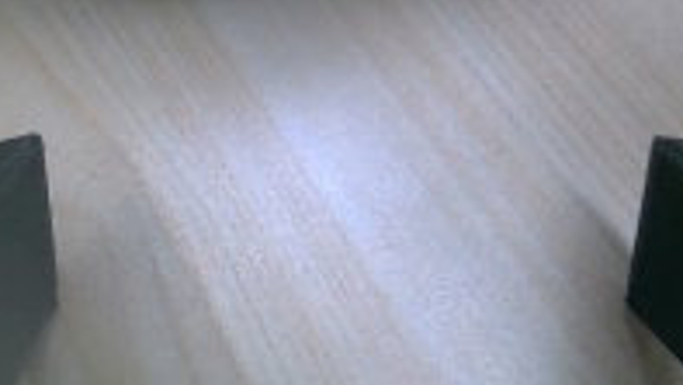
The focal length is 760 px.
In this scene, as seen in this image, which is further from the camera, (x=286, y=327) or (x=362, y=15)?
(x=362, y=15)

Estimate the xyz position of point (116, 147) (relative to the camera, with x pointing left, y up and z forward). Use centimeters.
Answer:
(3.4, 0.7, 11.1)

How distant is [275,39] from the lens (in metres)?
0.121

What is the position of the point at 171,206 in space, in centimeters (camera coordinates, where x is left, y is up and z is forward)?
(2.5, -0.2, 10.7)

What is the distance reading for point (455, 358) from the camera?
101 millimetres

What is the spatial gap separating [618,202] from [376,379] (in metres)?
0.044

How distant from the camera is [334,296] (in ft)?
0.340

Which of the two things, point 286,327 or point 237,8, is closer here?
point 286,327

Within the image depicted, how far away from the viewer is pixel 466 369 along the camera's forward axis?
101 millimetres

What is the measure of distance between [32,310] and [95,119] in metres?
0.038

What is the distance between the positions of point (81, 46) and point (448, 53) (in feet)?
0.195

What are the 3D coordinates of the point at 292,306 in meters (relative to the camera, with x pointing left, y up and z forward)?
(0.007, -0.015, 0.102)

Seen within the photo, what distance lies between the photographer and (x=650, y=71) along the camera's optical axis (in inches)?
4.81

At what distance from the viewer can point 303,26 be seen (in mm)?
122

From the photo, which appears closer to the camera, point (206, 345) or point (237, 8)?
point (206, 345)

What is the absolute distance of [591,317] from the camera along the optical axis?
10.5 cm

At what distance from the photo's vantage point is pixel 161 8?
12.2 centimetres

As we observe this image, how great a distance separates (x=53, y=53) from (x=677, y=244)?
93 mm

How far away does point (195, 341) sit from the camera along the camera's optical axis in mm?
99

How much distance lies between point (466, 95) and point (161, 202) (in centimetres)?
4.9

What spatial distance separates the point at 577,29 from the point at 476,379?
0.198 feet
